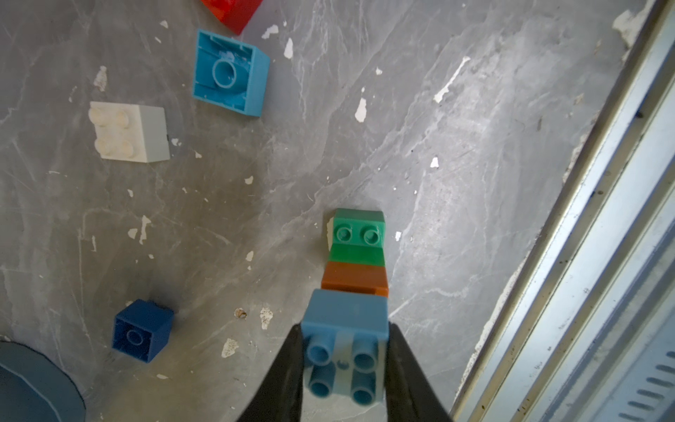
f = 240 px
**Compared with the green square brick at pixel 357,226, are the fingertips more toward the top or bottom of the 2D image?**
bottom

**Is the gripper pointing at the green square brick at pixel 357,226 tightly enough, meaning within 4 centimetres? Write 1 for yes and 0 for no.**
1

